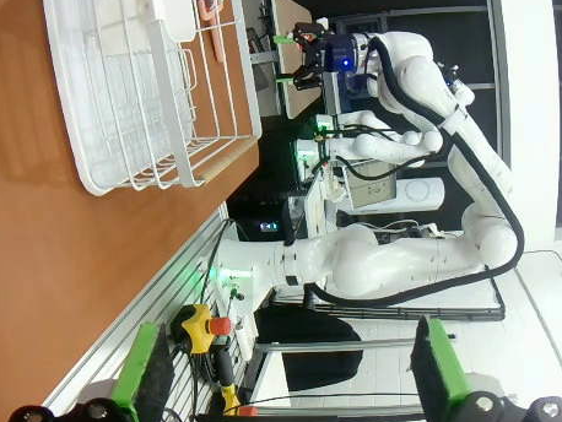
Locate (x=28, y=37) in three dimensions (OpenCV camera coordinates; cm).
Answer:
(-26.3, -18.0, 38.7)

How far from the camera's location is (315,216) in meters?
2.715

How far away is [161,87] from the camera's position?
1.337 feet

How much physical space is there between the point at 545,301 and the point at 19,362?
349.9 centimetres

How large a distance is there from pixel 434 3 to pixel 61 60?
3639 mm

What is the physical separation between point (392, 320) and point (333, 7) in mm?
2596

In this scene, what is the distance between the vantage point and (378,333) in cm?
315.9

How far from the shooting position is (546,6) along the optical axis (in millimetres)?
2984

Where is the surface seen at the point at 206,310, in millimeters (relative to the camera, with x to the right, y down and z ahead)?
(-148, 198, 861)

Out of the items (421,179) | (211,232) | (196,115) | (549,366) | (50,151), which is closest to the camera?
(50,151)

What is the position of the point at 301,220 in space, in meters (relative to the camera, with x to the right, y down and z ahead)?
(0.115, 0.052, 2.527)

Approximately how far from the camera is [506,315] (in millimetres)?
2942

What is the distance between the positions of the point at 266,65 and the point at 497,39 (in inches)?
84.95

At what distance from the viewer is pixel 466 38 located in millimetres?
3382

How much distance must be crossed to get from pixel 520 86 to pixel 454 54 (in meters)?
0.636

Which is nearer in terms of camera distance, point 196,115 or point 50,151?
point 50,151

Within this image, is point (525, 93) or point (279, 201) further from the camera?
point (525, 93)

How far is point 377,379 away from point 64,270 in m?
2.642

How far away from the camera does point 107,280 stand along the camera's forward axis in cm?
51.8

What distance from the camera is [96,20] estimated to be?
461 mm

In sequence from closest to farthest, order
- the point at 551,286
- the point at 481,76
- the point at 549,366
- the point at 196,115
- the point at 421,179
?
1. the point at 196,115
2. the point at 549,366
3. the point at 551,286
4. the point at 481,76
5. the point at 421,179

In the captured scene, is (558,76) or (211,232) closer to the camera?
(211,232)

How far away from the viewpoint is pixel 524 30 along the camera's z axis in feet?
10.186
